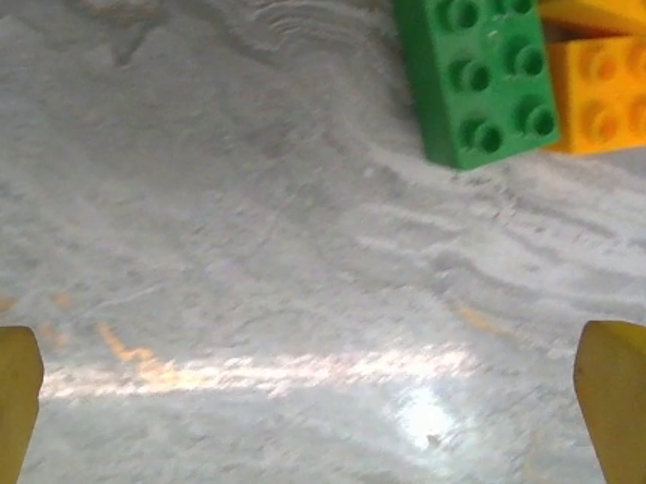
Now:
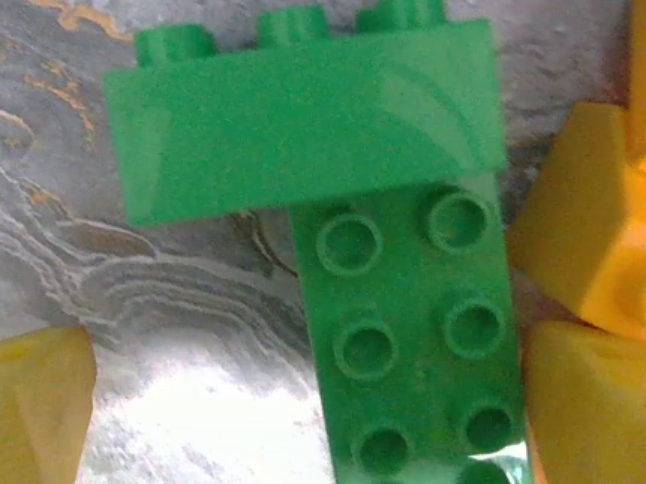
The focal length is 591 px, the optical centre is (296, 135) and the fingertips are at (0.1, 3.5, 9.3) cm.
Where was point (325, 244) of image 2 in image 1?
out of view
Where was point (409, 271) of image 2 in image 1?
out of view
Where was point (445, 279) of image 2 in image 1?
out of view
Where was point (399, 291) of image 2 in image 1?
out of view
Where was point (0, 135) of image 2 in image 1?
out of view
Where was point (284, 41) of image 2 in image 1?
out of view
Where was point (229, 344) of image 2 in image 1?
[349, 62]
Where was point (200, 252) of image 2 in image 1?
out of view
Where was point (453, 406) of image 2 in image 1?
[511, 51]
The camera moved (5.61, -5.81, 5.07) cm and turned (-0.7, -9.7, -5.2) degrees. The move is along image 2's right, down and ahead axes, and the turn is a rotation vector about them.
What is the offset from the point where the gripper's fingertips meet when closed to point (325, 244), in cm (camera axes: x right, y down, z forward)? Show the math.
Same point in image 1: out of view, so can't triangulate
Depth ≈ 8.4 cm
Right of the camera = (x - centre x) · depth / focal length = (325 - 296) · 8.4 / 591 = 0.4 cm
Down from the camera = (y - centre y) · depth / focal length = (244 - 135) · 8.4 / 591 = 1.5 cm
Offset = (right, down, depth) - fingertips = (0.4, 1.5, 8.4) - (0.1, 3.5, 9.3) = (0.3, -2.0, -0.9) cm
Between the fingers? no
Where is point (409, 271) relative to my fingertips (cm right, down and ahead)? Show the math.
Same point in image 1: out of view, so can't triangulate
Depth ≈ 8.7 cm
Right of the camera = (x - centre x) · depth / focal length = (409 - 296) · 8.7 / 591 = 1.7 cm
Down from the camera = (y - centre y) · depth / focal length = (271 - 135) · 8.7 / 591 = 2.0 cm
Offset = (right, down, depth) - fingertips = (1.7, 2.0, 8.7) - (0.1, 3.5, 9.3) = (1.6, -1.5, -0.6) cm
Between the fingers? maybe
